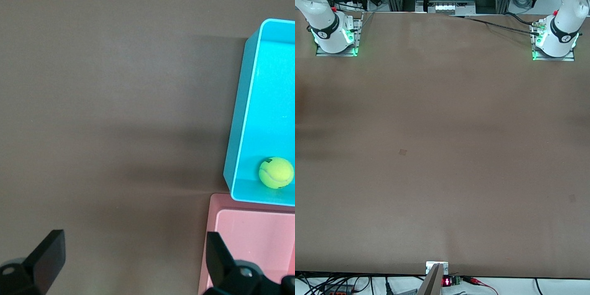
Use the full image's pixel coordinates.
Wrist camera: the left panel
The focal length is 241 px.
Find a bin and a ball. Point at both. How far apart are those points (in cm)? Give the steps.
Bin: pixel (239, 119), depth ≈ 45.8 cm
Ball: pixel (276, 172), depth ≈ 48.9 cm
Difference across the image ≈ 13.6 cm
Depth difference = 48.9 − 45.8 = 3.1 cm
Distance = √(difference across the image² + depth difference²) = √(13.6² + 3.1²) = 13.9 cm
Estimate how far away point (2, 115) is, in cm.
53.4
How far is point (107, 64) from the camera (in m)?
0.50
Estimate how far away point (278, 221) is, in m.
0.58
